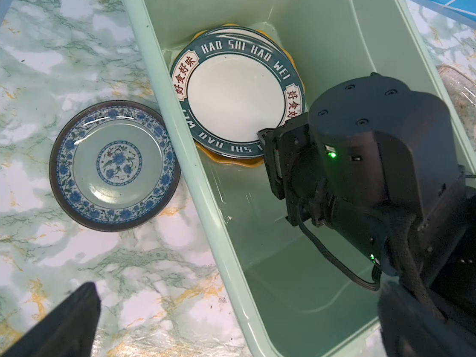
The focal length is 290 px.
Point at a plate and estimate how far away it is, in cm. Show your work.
Location: (113, 162)
Opposite edges: (91, 106), (132, 227)
Apparent size = √((132 - 91)² + (227 - 106)²) = 128 px
Actual size ≈ 15.2 cm
Distance from the camera = focal length × actual size / apparent size = 290 × 15.2 / 128 = 34.4 cm
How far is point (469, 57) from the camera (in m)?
0.582
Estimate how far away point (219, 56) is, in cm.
40.6
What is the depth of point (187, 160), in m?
0.207
